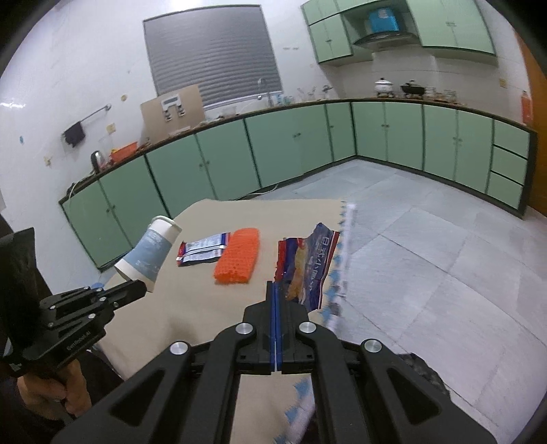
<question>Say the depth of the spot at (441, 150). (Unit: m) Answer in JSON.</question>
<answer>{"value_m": 1.340}</answer>
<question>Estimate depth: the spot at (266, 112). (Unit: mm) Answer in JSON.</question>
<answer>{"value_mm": 1627}</answer>
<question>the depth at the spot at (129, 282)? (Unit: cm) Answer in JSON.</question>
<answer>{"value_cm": 17.0}</answer>
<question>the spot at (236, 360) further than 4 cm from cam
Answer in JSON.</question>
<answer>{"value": true}</answer>
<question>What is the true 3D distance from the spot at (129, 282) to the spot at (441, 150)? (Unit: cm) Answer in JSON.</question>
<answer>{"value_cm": 218.3}</answer>
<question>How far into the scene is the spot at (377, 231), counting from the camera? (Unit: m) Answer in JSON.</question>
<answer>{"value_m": 1.162}</answer>
